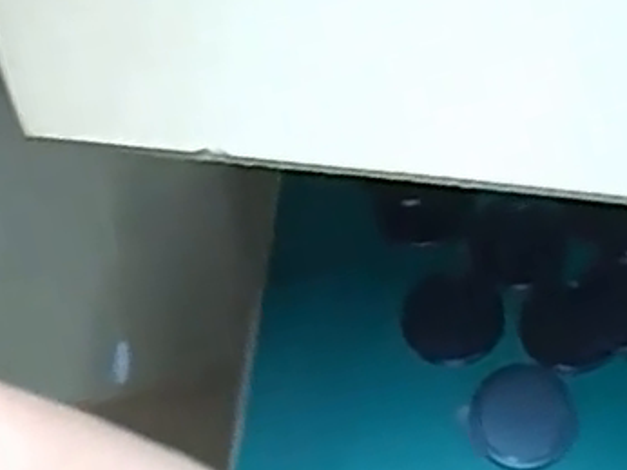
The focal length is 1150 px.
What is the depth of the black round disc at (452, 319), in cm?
59.4
